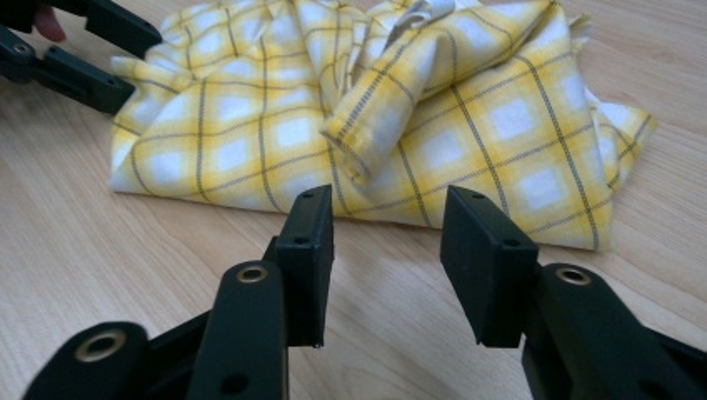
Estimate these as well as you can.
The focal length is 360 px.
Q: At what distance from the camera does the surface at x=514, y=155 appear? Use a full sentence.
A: The camera depth at the surface at x=514, y=155 is 14.0 cm.
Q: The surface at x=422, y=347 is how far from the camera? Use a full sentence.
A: The depth of the surface at x=422, y=347 is 13.2 cm.
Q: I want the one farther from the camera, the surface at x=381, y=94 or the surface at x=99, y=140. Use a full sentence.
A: Given the surface at x=381, y=94 and the surface at x=99, y=140, the farther one from the lens is the surface at x=99, y=140.
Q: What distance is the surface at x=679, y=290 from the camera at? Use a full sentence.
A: The range from the camera to the surface at x=679, y=290 is 14.5 cm.
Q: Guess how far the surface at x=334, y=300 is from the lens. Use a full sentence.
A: Judging by eye, the surface at x=334, y=300 is 14.3 cm from the camera.
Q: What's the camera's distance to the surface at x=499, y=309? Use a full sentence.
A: The photo places the surface at x=499, y=309 at a depth of 7.8 cm.
